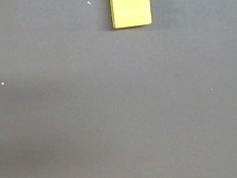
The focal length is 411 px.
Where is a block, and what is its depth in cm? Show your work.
Pixel: (130, 7)
Edge pixels: (110, 10), (150, 5)
Span in the image = √((150 − 110)² + (10 − 5)²) = 40 px
Physical span ≈ 5.4 cm
Distance from the camera = focal length × physical span / span in the image = 411 × 5.4 / 40 = 55.5 cm
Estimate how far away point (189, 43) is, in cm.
60.2
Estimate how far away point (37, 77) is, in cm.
60.6
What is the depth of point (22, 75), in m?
0.604
